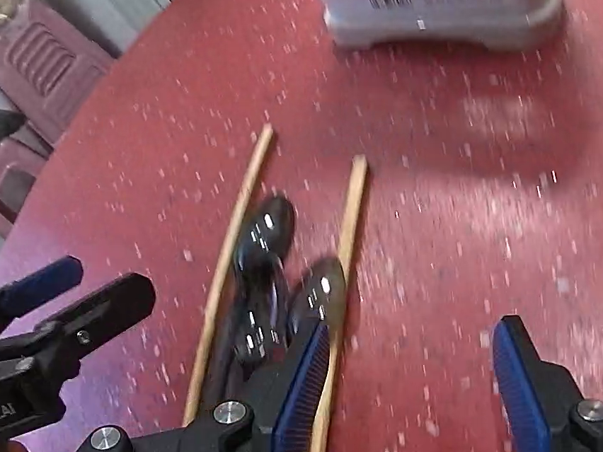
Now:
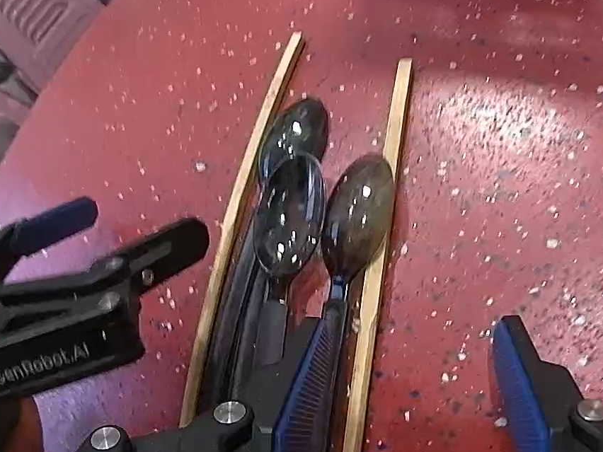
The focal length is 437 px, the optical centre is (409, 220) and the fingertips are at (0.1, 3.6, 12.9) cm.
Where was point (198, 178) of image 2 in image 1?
[186, 267]
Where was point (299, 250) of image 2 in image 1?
[264, 342]
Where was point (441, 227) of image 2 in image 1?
[389, 321]
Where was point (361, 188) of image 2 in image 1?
[319, 284]
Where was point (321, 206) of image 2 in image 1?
[284, 302]
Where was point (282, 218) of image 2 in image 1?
[250, 314]
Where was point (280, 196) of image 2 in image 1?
[252, 289]
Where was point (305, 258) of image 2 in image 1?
[270, 349]
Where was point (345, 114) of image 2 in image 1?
[309, 213]
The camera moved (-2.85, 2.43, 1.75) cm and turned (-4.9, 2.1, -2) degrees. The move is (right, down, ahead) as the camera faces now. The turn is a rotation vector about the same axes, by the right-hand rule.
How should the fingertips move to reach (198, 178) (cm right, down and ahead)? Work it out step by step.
In image 1: (186, 267)
Lens distortion: too large to triangulate
Depth by eye ~ 20.7 cm
Right of the camera ~ -10.9 cm
Down from the camera ~ -2.2 cm
From the fingertips = (right, down, depth) - fingertips = (-10.9, -2.2, 20.7) - (0.1, 3.6, 12.9) = (-11.0, -5.8, 7.8) cm
Between the fingers? no
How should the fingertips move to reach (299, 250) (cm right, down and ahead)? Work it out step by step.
In image 1: (264, 342)
Lens distortion: too large to triangulate
Depth by eye ~ 16.1 cm
Right of the camera = (x - centre x) * depth / focal length = (299 - 409) * 16.1 / 437 = -4.1 cm
Down from the camera = (y - centre y) * depth / focal length = (250 - 220) * 16.1 / 437 = 1.1 cm
From the fingertips = (right, down, depth) - fingertips = (-4.1, 1.1, 16.1) - (0.1, 3.6, 12.9) = (-4.2, -2.5, 3.2) cm
Between the fingers? no
